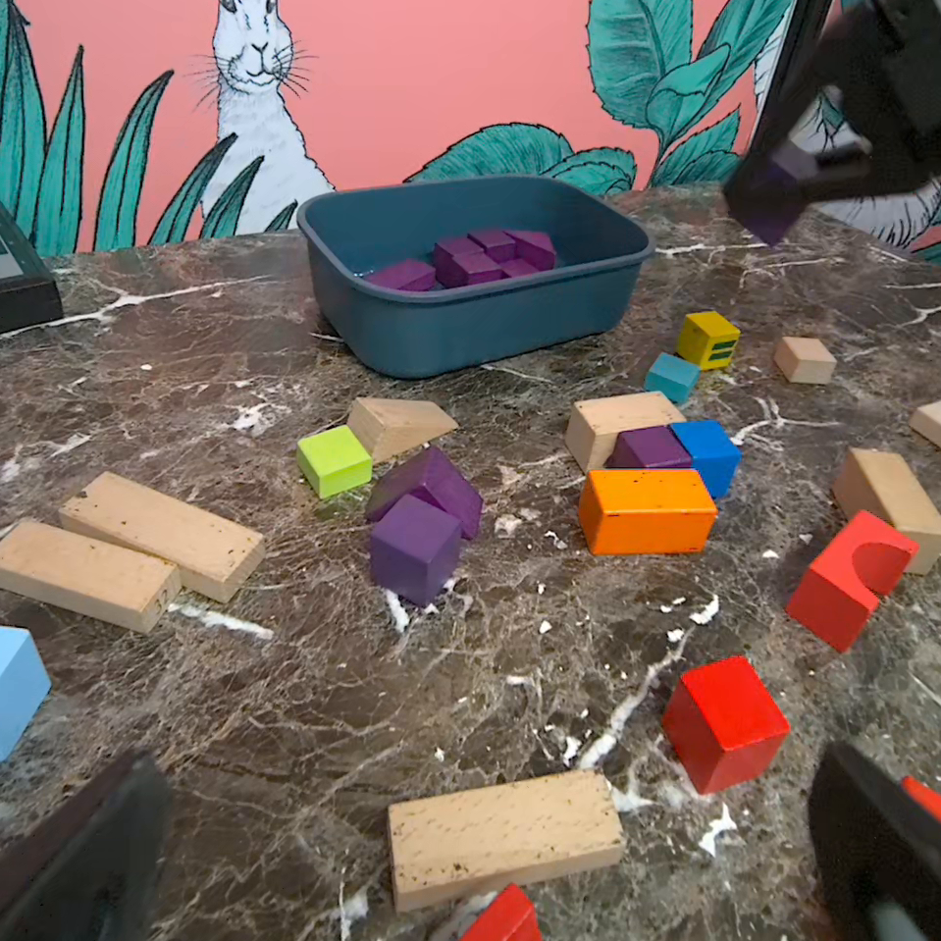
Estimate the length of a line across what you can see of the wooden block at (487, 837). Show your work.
True size ≈ 7.3 cm
Edge pixels: (392, 859), (614, 809)
Apparent size = √((614 − 392)² + (859 − 809)²) = 228 px
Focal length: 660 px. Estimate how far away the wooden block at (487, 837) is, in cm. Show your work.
Depth = focal length × true size / apparent size = 660 × 7.3 / 228 = 21.1 cm
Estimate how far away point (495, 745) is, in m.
0.246
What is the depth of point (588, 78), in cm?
70.1
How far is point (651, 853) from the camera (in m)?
0.223
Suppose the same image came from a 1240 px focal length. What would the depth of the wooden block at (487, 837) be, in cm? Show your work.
Depth = focal length × true size / apparent size = 1240 × 7.3 / 228 = 39.7 cm
